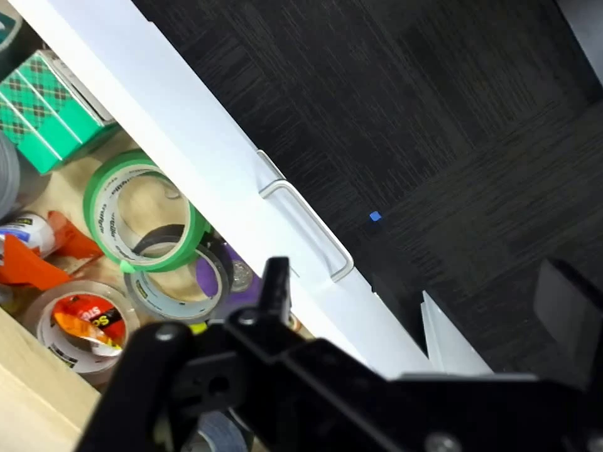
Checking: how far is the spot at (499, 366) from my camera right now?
That's 1335mm.
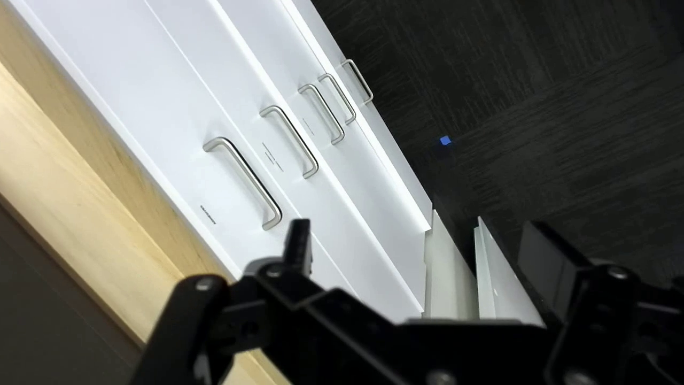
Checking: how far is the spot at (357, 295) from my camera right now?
That's 528mm.
